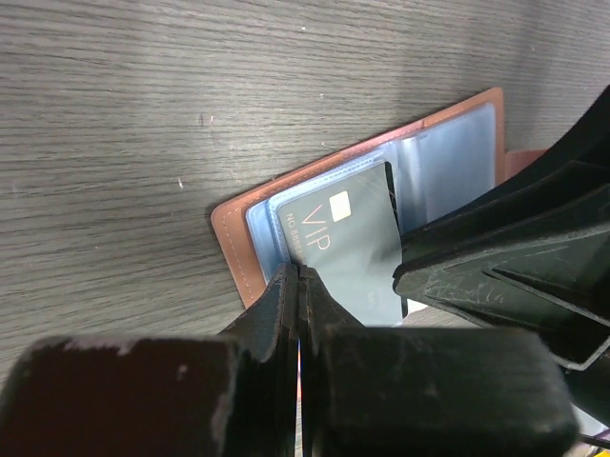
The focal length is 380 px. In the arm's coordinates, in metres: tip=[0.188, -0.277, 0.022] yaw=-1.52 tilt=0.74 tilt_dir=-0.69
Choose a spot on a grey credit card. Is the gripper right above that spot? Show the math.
Grey credit card: pixel (348, 238)
Going straight down, the gripper lands at: (284, 266)
Offset right in the picture ≈ 0.027 m
Offset up in the picture ≈ 0.011 m
Picture right, in the arm's axes = (cos(yaw), sin(yaw)) = (cos(-1.52), sin(-1.52)) = (0.051, -0.999)
Picture up, in the arm's axes = (-sin(yaw), cos(yaw)) = (0.999, 0.051)
Move = offset right * picture right + offset up * picture up = 0.027 * (0.051, -0.999) + 0.011 * (0.999, 0.051) = (0.012, -0.026) m
New position = tip + move = (0.188, -0.277) + (0.012, -0.026) = (0.200, -0.303) m
Length of the move = sqrt(0.012^2 + (-0.026)^2) = 0.029 m
Lined up (within 0.02 m)? 0.029 >= 0.02, so no
